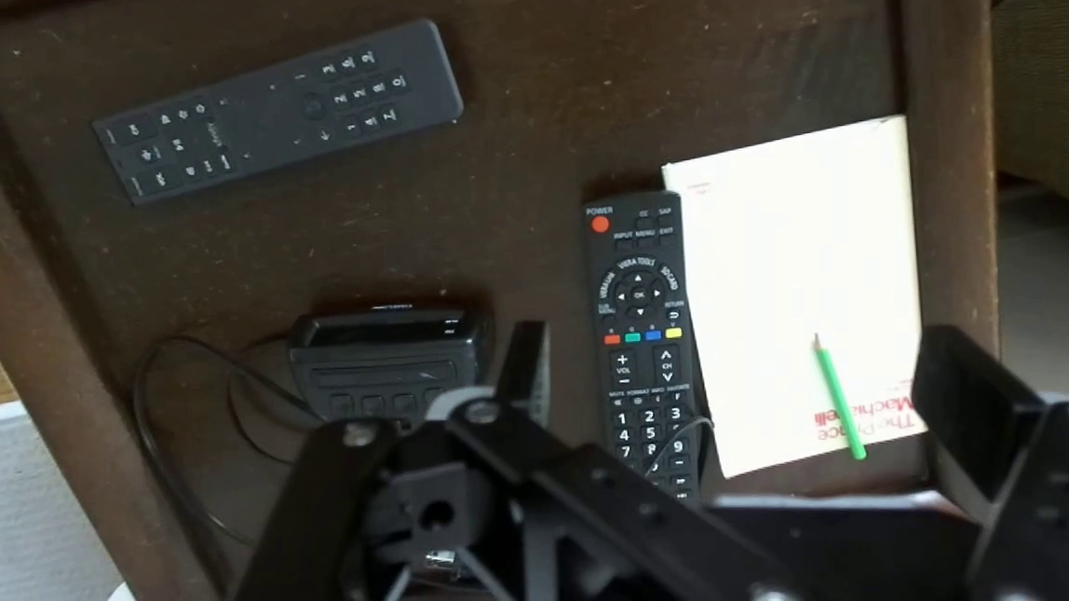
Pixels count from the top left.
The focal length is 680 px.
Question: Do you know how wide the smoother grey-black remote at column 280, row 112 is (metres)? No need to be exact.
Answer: Approx. 0.05 m.

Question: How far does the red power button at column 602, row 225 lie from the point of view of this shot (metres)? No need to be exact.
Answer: Approx. 0.34 m.

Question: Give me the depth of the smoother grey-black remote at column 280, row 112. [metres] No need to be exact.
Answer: Approx. 0.33 m.

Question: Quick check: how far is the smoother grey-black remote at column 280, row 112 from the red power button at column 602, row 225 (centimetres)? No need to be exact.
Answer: Approx. 16 cm.

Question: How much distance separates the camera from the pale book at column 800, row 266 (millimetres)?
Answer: Approx. 363 mm.

